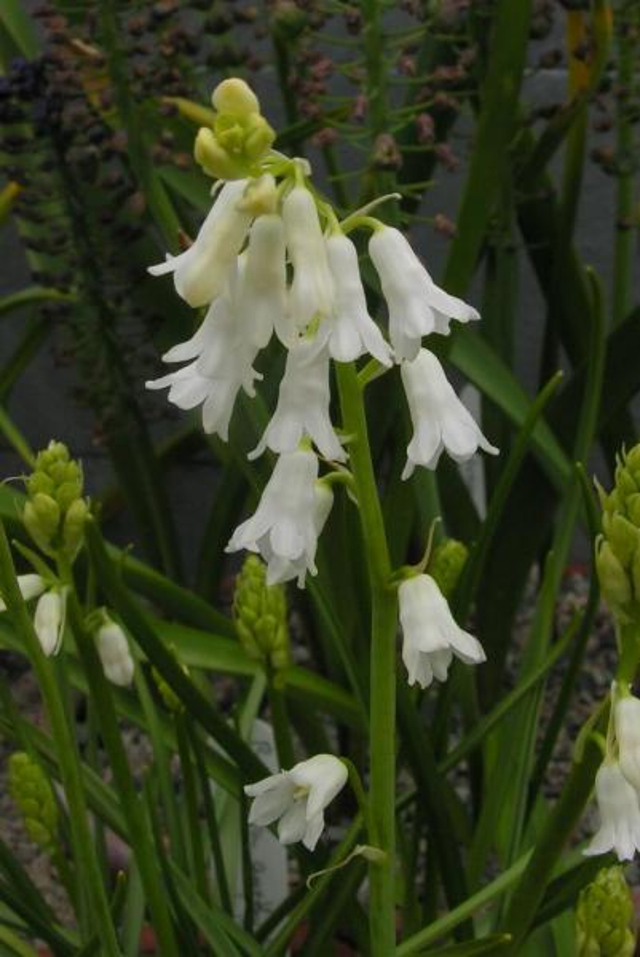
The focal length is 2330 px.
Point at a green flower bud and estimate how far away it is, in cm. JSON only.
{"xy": [56, 501], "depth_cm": 28.7}
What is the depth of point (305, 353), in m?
0.240
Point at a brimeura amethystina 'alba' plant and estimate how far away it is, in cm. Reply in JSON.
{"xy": [320, 329], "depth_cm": 24.0}
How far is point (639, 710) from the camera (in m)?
0.242
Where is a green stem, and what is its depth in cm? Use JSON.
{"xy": [375, 670], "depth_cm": 26.4}
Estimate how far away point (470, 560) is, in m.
0.348
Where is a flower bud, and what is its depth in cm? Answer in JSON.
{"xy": [260, 616], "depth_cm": 31.2}
